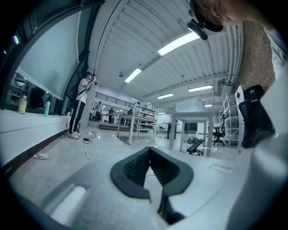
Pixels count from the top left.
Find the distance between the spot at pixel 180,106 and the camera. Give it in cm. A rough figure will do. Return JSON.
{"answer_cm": 111}
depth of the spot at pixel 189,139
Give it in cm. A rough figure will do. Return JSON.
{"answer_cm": 223}
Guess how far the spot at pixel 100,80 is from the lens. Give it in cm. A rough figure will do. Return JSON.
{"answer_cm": 334}
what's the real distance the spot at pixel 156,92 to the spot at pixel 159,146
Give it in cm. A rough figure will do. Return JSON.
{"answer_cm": 336}
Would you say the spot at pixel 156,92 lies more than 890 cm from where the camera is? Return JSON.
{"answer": false}
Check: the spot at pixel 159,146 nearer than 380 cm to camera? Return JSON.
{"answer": true}
